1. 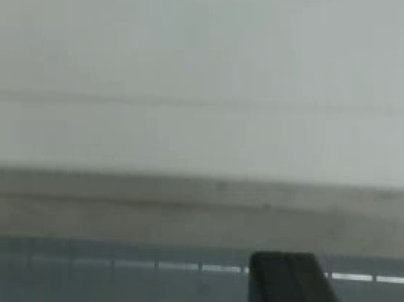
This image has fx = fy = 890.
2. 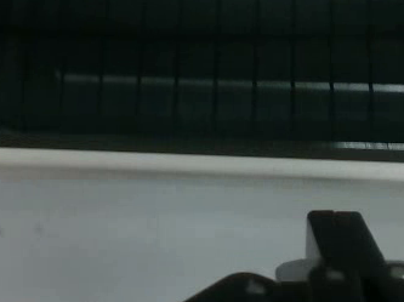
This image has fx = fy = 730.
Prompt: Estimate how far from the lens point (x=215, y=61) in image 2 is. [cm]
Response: 44.4

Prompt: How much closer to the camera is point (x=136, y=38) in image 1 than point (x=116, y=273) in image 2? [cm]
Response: 21.5

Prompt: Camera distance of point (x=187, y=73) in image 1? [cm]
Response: 23.3

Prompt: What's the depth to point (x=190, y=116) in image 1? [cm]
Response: 22.8

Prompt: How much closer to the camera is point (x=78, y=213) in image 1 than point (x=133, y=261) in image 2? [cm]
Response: 21.5

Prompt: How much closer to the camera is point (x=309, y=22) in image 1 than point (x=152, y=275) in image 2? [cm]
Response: 21.0

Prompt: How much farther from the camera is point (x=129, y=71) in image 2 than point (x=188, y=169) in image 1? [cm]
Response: 22.2

